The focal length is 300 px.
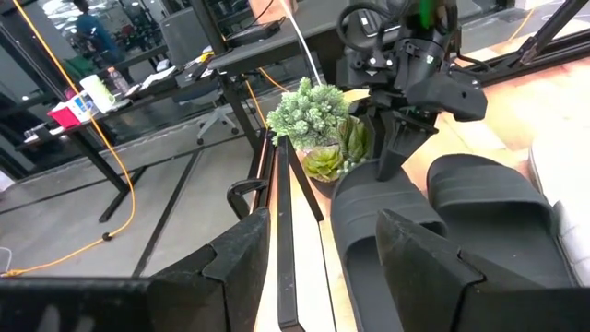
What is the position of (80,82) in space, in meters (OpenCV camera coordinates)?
(-1.477, -0.588, 2.007)

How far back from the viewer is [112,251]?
2141 mm

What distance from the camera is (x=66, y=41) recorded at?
3240 millimetres

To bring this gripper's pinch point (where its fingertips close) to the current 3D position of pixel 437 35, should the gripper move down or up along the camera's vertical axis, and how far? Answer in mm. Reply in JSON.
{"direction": "up", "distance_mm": 155}

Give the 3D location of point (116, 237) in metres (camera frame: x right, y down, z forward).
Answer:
(-1.390, 0.524, 2.268)

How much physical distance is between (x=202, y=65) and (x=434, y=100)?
201.8 cm

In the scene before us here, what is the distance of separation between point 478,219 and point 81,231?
305.7cm

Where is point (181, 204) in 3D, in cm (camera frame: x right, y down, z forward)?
(-92.0, 27.7, 234.5)

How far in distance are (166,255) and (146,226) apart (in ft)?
1.613

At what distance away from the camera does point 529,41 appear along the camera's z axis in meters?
0.547

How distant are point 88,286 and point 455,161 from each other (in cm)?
36.5

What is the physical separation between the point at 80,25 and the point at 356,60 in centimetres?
402.9

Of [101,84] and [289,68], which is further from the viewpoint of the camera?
[289,68]

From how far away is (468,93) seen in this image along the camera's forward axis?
27.1 cm

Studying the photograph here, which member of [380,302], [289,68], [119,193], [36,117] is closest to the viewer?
[380,302]

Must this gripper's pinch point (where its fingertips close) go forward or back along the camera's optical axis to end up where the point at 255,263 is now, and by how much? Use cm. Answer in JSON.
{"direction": "back", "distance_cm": 2.9}

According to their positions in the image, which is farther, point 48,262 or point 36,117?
point 36,117

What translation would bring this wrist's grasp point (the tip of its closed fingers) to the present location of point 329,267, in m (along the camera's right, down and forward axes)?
(0.026, 0.093, 0.228)

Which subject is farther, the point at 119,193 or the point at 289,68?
the point at 289,68

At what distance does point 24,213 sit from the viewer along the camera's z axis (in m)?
3.301

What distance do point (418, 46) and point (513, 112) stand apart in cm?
30.7

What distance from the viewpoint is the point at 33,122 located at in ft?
12.092

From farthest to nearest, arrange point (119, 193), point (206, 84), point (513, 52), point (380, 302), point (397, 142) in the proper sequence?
point (119, 193) → point (206, 84) → point (513, 52) → point (397, 142) → point (380, 302)

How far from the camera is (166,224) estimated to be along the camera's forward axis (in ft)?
7.148

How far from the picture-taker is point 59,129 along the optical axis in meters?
2.070

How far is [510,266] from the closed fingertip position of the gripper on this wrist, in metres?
0.223

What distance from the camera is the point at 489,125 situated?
492mm
